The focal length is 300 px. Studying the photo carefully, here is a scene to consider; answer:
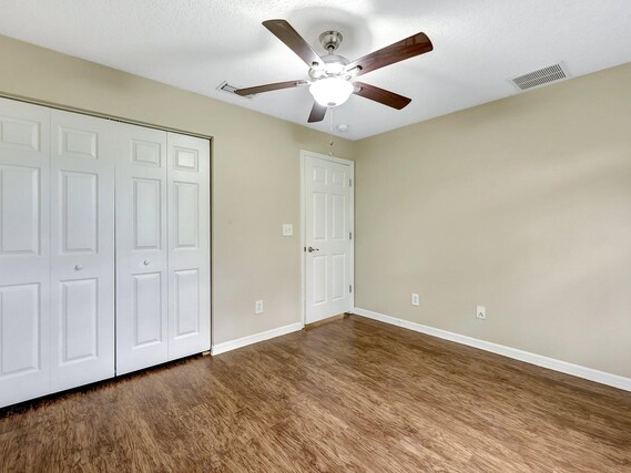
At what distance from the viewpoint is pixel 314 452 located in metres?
1.60

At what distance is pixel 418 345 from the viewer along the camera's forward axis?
305 cm

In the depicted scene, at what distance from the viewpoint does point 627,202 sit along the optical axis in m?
2.16

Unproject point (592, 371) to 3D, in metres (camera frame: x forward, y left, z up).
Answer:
(2.31, -2.18, -1.06)

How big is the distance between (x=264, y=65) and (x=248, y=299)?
6.95ft

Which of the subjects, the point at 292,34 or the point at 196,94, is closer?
the point at 292,34

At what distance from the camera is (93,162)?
227cm

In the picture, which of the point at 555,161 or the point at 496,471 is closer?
the point at 496,471

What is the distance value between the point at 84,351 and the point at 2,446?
651mm

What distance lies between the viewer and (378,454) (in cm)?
158

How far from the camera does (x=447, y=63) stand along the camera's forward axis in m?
2.17

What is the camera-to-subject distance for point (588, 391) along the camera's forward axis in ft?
7.08

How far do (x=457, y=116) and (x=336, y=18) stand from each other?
6.28 ft

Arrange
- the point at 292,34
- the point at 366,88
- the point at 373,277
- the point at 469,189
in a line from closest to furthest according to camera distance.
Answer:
the point at 292,34 → the point at 366,88 → the point at 469,189 → the point at 373,277

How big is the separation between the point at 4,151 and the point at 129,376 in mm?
1817

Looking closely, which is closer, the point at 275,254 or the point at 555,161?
the point at 555,161

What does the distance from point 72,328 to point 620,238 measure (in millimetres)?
4088

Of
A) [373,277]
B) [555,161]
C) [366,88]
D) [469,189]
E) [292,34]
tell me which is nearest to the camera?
[292,34]

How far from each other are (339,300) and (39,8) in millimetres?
3643

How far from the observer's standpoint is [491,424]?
1808mm

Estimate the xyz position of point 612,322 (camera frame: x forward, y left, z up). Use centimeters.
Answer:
(223, -226, -66)

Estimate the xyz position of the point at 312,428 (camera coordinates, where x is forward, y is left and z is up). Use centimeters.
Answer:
(180, 2, -115)

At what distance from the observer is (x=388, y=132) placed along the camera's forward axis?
3.71m
